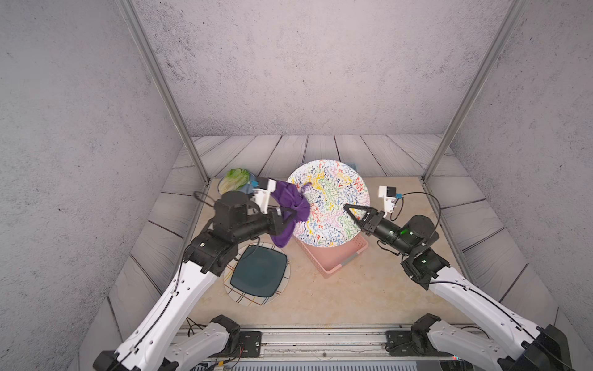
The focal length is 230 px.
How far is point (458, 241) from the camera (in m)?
1.03
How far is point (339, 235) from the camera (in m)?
0.65
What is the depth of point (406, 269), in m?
0.57
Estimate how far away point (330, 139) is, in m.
1.09
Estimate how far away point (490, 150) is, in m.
0.85
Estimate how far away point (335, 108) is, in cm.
98.4
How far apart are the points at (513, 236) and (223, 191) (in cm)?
113.0
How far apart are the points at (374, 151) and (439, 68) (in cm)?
40.8
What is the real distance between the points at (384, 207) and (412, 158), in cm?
69.2
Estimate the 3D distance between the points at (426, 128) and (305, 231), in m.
0.79
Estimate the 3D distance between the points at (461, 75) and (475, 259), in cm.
71.5
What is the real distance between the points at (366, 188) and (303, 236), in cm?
22.3
